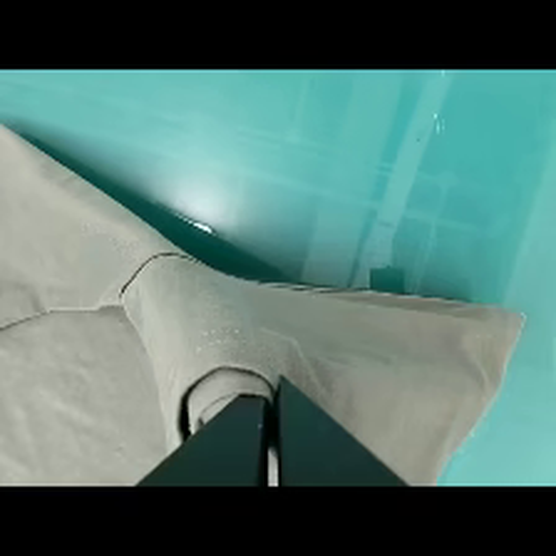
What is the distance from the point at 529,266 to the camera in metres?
0.344

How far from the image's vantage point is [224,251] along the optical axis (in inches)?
14.58

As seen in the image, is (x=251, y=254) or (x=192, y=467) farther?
(x=251, y=254)

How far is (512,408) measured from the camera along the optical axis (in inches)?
13.75

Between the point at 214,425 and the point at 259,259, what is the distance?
0.244 metres

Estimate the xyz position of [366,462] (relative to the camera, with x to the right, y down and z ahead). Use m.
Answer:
(0.024, 0.030, 0.111)

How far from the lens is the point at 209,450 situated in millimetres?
117

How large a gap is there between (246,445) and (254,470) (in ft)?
0.034

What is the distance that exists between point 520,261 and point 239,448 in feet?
0.945

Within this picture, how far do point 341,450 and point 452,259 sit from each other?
10.44 inches

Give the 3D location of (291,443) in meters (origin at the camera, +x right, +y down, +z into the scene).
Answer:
(0.011, 0.029, 0.121)

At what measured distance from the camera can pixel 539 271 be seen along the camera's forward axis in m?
0.343

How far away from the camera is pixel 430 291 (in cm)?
35.2

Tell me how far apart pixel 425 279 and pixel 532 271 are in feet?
0.204

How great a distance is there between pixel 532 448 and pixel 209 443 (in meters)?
0.299

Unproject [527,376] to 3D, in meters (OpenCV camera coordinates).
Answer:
(0.174, 0.041, 0.347)

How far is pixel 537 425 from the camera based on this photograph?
13.72 inches

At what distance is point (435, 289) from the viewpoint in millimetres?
351

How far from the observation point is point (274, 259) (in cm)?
36.6

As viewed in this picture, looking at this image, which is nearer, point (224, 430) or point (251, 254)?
point (224, 430)

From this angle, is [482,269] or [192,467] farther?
[482,269]
